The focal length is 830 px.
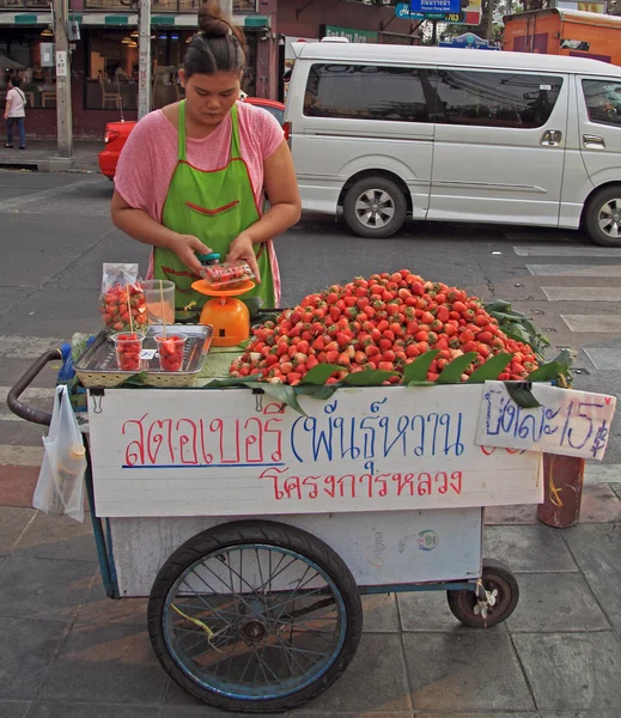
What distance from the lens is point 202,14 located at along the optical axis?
2965 mm

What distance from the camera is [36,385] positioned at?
577 centimetres

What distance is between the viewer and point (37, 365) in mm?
2818

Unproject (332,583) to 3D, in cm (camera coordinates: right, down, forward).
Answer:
(7, 70, 261)

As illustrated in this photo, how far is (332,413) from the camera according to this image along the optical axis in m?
2.48

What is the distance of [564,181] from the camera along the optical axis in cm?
1020

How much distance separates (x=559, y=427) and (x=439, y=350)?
1.44 feet

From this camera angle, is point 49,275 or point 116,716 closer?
point 116,716

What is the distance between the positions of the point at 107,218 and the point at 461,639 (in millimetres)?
9787

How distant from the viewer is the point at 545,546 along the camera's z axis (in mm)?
3836

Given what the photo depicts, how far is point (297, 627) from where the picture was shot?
2.81m

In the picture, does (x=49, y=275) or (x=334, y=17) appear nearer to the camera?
(x=49, y=275)

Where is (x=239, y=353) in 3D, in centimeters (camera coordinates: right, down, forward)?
(-25, -2, 299)

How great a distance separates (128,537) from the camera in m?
2.66

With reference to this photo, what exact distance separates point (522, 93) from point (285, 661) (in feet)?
28.8

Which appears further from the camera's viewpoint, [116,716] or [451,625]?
[451,625]

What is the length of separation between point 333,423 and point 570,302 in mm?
6069

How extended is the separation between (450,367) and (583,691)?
4.29 ft

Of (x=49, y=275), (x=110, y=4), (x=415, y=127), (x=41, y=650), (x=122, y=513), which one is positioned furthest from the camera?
(x=110, y=4)

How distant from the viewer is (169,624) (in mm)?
2637

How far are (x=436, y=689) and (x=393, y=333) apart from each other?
127 cm

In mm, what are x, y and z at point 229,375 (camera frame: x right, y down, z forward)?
(-267, 53, 2730)

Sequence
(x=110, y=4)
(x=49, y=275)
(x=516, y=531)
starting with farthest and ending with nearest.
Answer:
(x=110, y=4), (x=49, y=275), (x=516, y=531)
